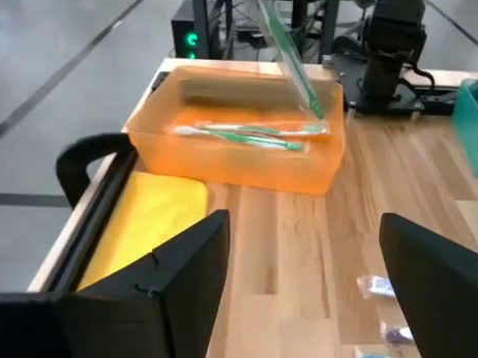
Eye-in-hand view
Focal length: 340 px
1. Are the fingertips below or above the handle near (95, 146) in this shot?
Below
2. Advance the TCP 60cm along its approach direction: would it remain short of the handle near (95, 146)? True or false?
False
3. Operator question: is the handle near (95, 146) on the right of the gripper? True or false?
False
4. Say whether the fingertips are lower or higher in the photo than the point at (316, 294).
Higher
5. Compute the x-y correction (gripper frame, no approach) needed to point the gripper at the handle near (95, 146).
Left 23.2cm, down 4.9cm
